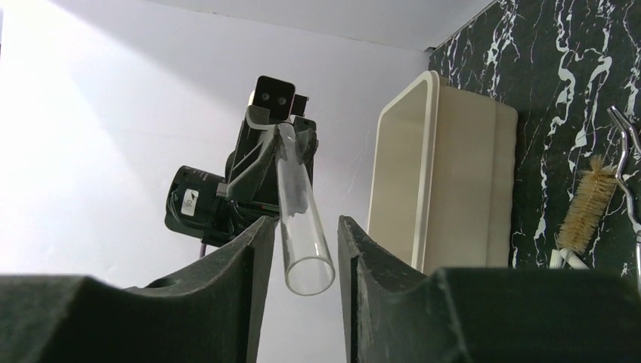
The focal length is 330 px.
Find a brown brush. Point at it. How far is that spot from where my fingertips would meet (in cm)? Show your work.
Where the fingertips would meet: pixel (303, 223), depth ≈ 14.9 cm
Brown brush: pixel (597, 184), depth ≈ 30.9 cm
Forward = object depth − fingertip depth = 30.9 − 14.9 = 16.0 cm
Right of the fingertips ≈ 27.2 cm
Down from the fingertips ≈ -1.8 cm
Straight-line distance = √(forward² + right² + down²) = √(16.0² + 27.2² + (-1.8)²) = 31.6 cm
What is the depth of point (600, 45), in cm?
34.2
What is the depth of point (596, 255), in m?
0.32
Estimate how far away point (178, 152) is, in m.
0.75
